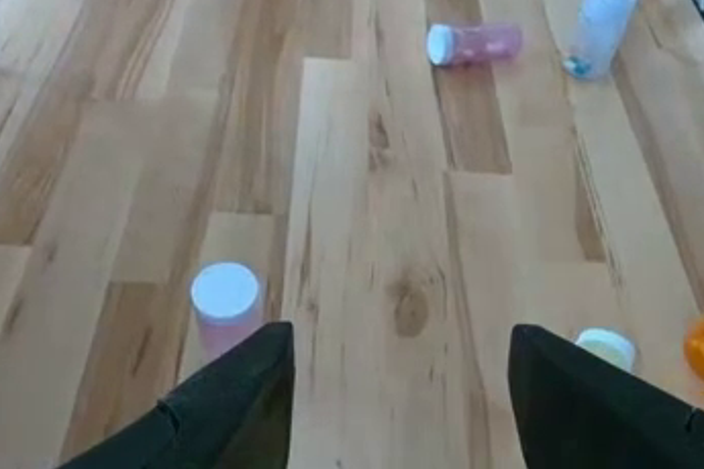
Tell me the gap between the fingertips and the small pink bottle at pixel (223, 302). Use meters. Around 0.16 m, I'd say.
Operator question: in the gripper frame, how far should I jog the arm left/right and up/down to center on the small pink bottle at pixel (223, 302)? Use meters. The gripper should go 0.06 m left and 0.06 m down.
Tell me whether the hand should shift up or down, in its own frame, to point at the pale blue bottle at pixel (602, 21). In gripper coordinates, the vertical direction toward the pale blue bottle at pixel (602, 21) is up.
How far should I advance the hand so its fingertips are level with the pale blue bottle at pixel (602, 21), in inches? Around 14 in forward.
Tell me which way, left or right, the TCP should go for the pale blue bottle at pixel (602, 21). Looks like right.
